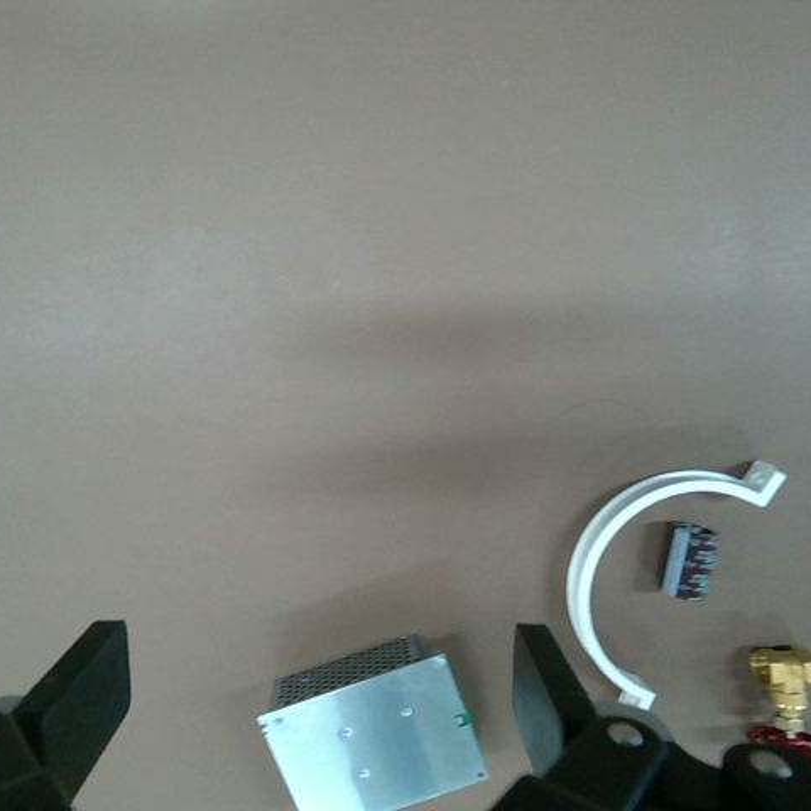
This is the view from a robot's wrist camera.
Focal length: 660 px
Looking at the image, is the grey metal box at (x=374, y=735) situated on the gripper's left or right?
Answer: right
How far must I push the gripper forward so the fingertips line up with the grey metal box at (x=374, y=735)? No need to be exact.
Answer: 10 in
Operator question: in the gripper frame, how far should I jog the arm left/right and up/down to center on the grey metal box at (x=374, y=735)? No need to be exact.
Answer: right 1 in, then down 7 in
